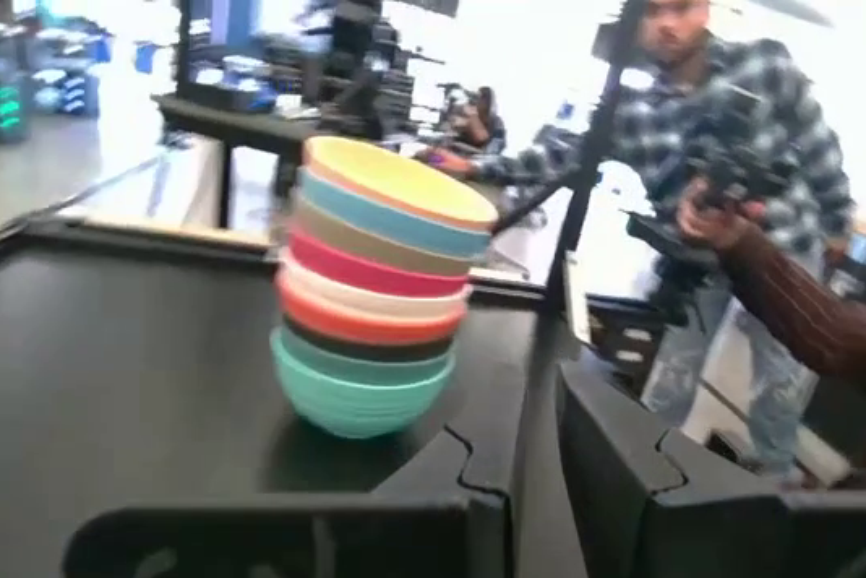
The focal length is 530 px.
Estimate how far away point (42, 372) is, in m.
0.40
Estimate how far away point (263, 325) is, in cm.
55.5
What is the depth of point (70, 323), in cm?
46.7
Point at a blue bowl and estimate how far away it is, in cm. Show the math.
Position in the image: (445, 241)
Edge pixels: (302, 188), (482, 252)
Span in pixels = √((482 − 302)² + (252 − 188)²) = 191 px
Actual span ≈ 13.5 cm
Distance from the camera = focal length × actual span / span in pixels = 530 × 13.5 / 191 = 37.5 cm
